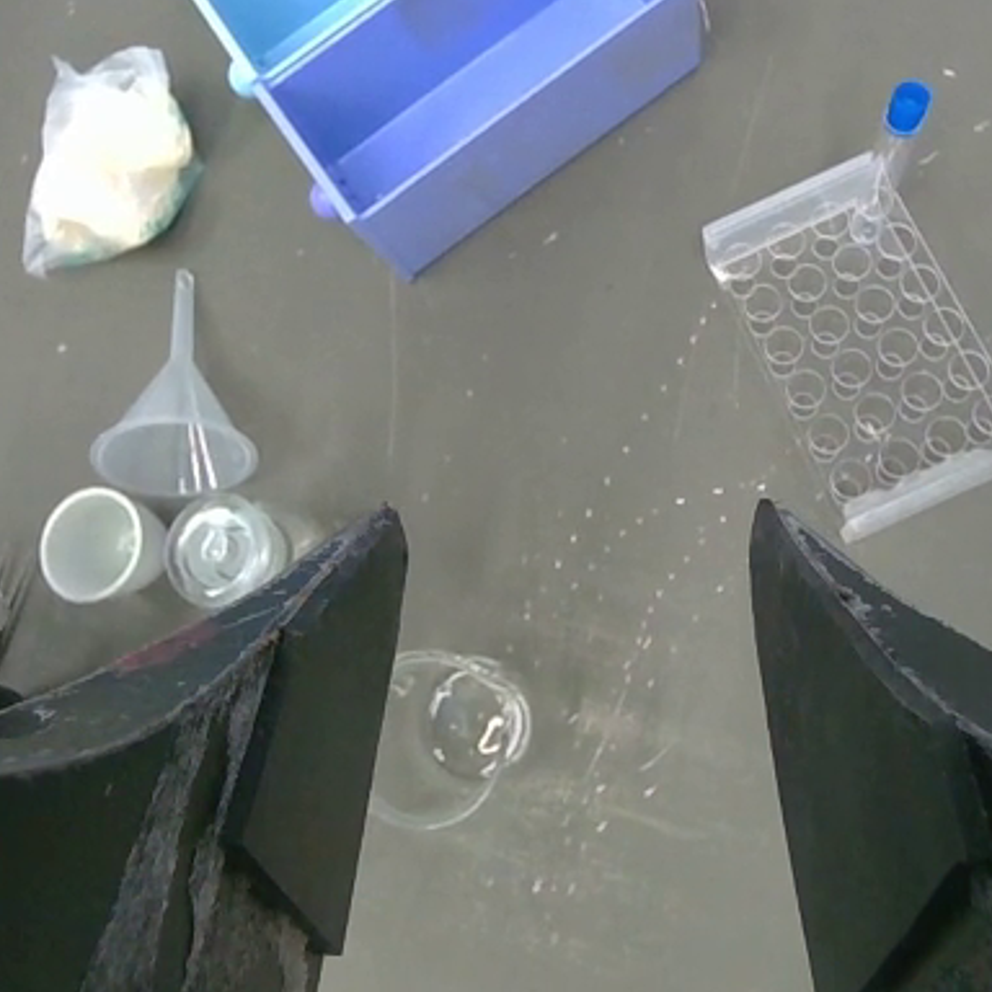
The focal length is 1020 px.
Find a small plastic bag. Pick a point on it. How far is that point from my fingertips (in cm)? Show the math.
Where the fingertips would meet: pixel (576, 528), depth ≈ 14.9 cm
Small plastic bag: pixel (117, 174), depth ≈ 45.2 cm
Ahead = object depth − fingertip depth = 45.2 − 14.9 = 30.3 cm
Right of the fingertips ≈ -21.4 cm
Down from the fingertips ≈ -11.7 cm
Distance = √(ahead² + right² + down²) = √(30.3² + (-21.4)² + (-11.7)²) = 38.9 cm
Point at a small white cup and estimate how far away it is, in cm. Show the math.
Location: (99, 538)
Edges: (102, 489), (102, 600)
Span in the image = 600 − 489 = 111 px
True span ≈ 4.5 cm
Distance = focal length × true span / span in the image = 1020 × 4.5 / 111 = 41.4 cm
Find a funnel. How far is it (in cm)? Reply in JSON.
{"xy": [174, 445], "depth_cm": 42.8}
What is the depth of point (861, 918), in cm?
9.1
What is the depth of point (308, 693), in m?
0.097
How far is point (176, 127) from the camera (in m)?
0.465
